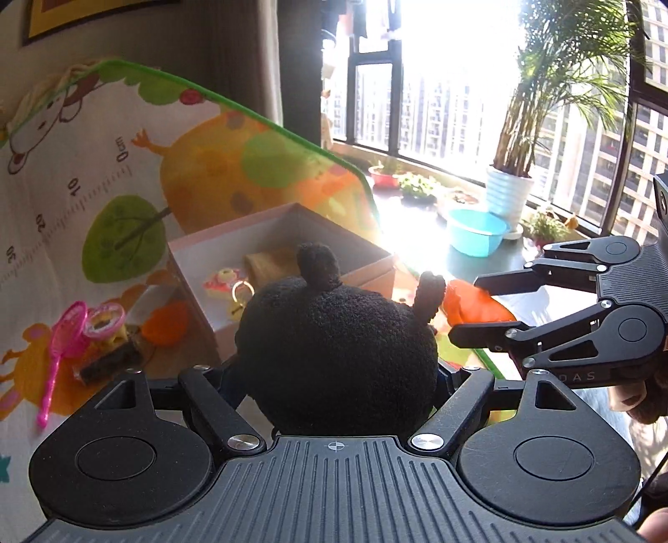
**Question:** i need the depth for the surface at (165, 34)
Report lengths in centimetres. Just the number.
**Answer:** 82.1

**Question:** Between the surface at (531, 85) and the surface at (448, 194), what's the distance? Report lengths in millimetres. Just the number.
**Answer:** 1012

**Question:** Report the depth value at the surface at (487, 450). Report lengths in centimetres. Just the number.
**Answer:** 5.4

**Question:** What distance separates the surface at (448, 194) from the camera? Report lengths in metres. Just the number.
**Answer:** 2.076

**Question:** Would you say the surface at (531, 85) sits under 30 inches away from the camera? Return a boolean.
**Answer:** False

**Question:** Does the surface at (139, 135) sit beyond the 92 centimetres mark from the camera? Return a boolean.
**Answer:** False

